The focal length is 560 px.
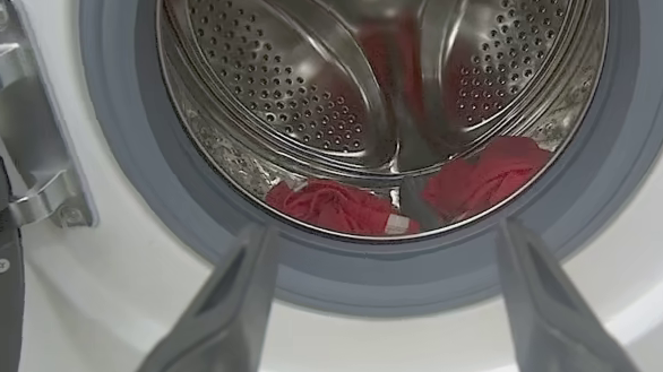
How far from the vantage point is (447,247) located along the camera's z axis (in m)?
0.435

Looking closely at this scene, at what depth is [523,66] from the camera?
718 millimetres

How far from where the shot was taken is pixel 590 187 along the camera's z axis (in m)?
0.347

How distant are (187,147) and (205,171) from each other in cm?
2.2

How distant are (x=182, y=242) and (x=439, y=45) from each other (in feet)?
1.497

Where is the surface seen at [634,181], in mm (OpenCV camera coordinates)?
(194, -3, 338)

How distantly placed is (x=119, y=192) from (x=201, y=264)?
0.071 meters

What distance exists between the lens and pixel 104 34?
321mm

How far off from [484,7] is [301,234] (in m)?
0.412

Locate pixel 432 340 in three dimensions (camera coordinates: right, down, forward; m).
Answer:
(0.077, 0.120, 0.417)

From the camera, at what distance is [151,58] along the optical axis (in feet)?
1.152

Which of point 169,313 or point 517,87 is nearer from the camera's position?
point 169,313

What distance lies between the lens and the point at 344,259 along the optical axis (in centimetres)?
42.8

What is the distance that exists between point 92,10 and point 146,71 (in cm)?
4.5

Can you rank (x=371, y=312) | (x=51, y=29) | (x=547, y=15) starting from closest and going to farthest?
(x=51, y=29)
(x=371, y=312)
(x=547, y=15)

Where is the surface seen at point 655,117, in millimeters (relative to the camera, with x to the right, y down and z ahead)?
(195, -42, 317)

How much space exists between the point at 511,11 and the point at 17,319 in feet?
2.018

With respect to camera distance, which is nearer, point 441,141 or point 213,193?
point 213,193

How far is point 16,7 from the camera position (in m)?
0.315

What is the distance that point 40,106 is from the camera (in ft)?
1.118

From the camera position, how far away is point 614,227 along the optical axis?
0.359 m

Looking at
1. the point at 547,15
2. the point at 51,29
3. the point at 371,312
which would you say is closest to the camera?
the point at 51,29

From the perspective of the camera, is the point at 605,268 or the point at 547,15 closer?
the point at 605,268
